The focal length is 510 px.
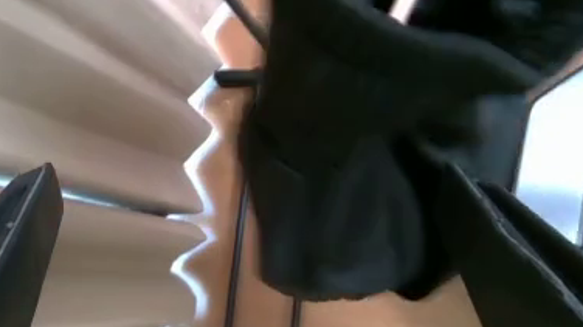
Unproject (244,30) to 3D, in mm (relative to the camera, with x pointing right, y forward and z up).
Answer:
(-130, 1360, 351)

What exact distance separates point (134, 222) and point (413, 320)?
62.5cm

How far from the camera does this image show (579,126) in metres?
0.88

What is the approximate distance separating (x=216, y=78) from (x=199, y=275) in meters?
0.51

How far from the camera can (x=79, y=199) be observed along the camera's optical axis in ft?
2.66

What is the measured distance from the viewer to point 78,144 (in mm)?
838

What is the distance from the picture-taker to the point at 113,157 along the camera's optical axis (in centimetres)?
93.9

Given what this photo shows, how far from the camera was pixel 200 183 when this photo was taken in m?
1.30

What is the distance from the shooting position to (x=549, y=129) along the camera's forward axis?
89.1 cm

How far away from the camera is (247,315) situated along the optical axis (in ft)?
3.96

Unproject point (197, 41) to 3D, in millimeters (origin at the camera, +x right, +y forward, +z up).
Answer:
(-221, 1177, 284)

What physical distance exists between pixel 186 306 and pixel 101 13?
0.69 meters

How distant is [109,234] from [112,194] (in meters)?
0.08

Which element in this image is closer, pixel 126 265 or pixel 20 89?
pixel 20 89

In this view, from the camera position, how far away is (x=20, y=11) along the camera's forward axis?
0.70 metres

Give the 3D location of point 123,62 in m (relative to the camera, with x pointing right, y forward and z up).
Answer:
(-0.347, 1.014, 0.207)

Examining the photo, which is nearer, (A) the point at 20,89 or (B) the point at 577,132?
(A) the point at 20,89

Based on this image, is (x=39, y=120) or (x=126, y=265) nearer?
(x=39, y=120)

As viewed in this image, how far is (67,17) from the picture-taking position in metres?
0.83

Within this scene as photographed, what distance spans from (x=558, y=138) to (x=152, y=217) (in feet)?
2.43

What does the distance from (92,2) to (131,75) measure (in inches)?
6.65
